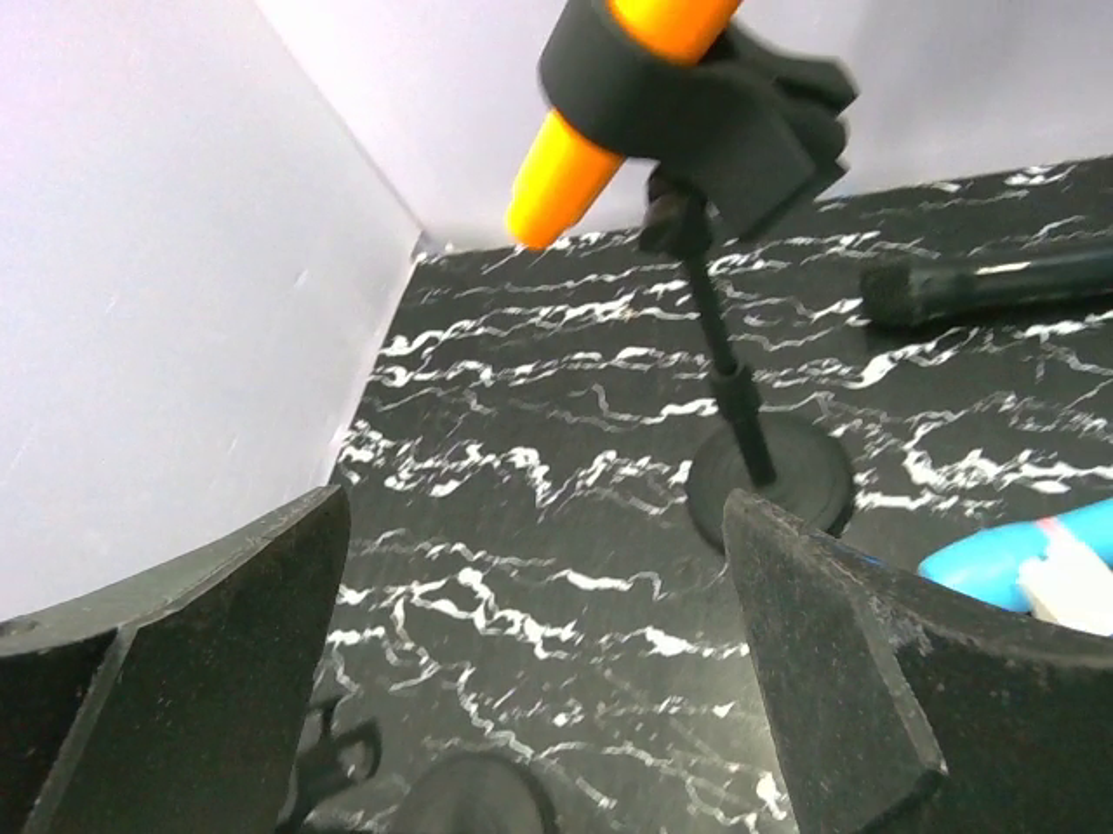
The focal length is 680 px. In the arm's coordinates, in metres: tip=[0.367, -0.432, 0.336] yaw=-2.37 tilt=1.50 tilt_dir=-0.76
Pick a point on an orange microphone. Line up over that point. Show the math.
Orange microphone: pixel (566, 172)
Spot straight below the gripper: (758, 750)
Error right in the picture ≈ 0.002 m
Error up in the picture ≈ 0.141 m
Picture right, in the arm's axes = (cos(yaw), sin(yaw)) = (cos(-2.37), sin(-2.37)) = (-0.717, -0.697)
Picture up, in the arm's axes = (-sin(yaw), cos(yaw)) = (0.697, -0.717)
Move = error right * picture right + error up * picture up = 0.002 * (-0.717, -0.697) + 0.141 * (0.697, -0.717) = (0.097, -0.102) m
Target = tip + move = (0.367, -0.432) + (0.097, -0.102) = (0.464, -0.534) m
Length of the move = sqrt(0.097^2 + (-0.102)^2) = 0.141 m
Lined up to begin with (within 0.02 m)? 0.141 >= 0.02, so no
